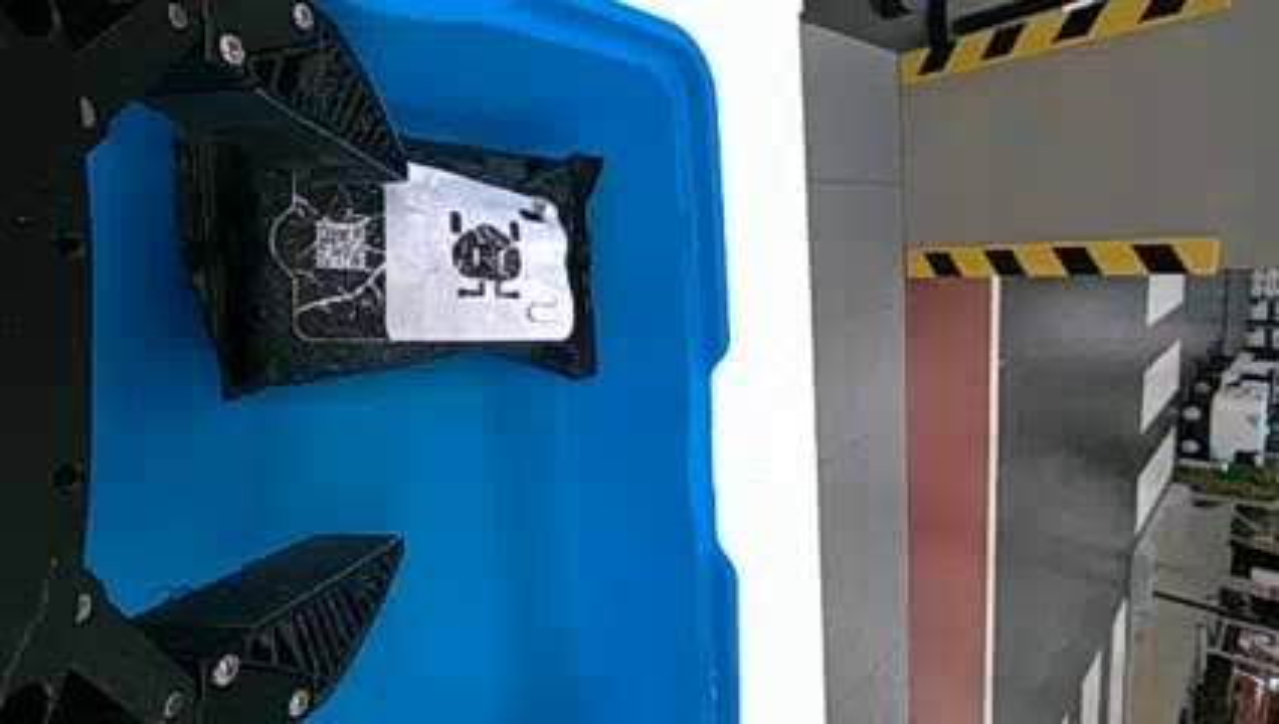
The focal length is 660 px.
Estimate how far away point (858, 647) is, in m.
2.134
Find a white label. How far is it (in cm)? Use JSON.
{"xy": [478, 236], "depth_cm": 21.1}
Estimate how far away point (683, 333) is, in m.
0.247
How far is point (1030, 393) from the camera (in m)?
3.296
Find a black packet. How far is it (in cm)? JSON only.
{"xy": [291, 236], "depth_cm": 18.1}
